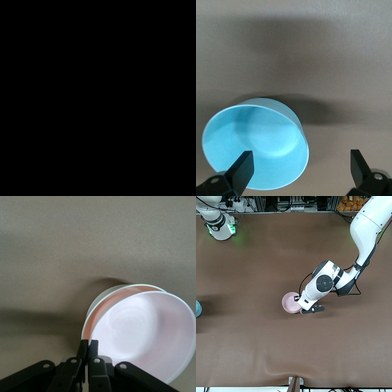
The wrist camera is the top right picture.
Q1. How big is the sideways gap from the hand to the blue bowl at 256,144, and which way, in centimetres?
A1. 6.8 cm to the left

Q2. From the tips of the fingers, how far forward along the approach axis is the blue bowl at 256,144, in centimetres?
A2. 6.9 cm

